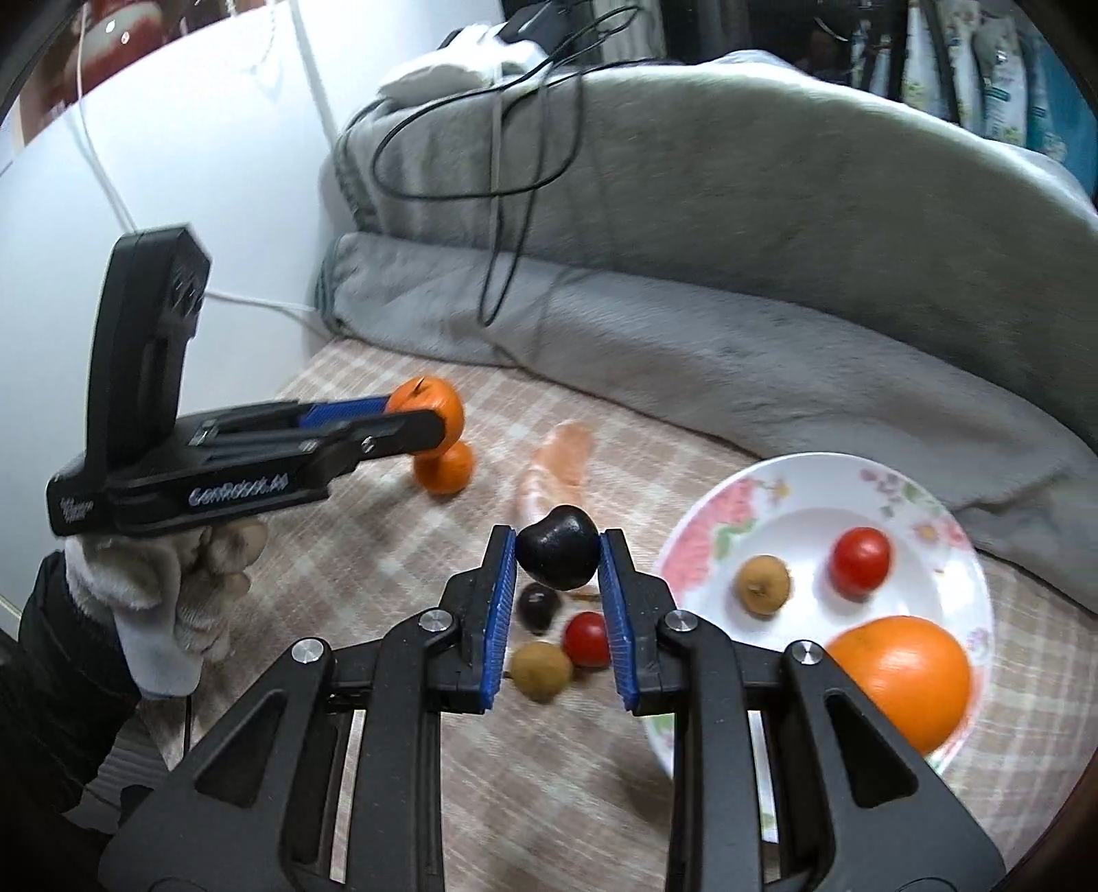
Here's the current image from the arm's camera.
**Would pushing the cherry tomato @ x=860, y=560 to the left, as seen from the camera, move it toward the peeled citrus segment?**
yes

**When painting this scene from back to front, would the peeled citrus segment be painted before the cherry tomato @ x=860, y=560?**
yes

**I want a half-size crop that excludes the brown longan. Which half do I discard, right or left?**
right

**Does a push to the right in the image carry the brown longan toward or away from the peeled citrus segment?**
away from

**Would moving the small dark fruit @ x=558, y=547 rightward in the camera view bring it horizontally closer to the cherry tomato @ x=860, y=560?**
yes

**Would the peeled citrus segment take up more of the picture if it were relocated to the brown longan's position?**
yes

